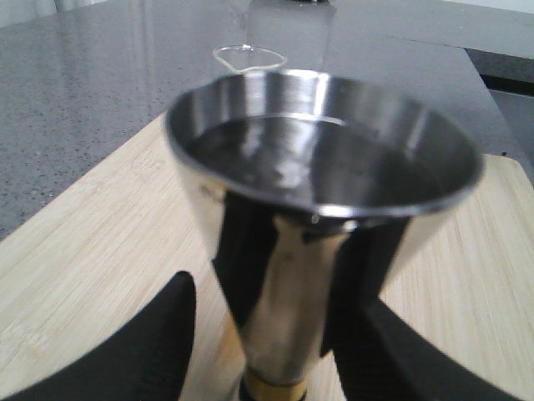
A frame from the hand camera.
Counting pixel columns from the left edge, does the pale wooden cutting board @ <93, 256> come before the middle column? yes
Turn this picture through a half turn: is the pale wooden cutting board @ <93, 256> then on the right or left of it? right
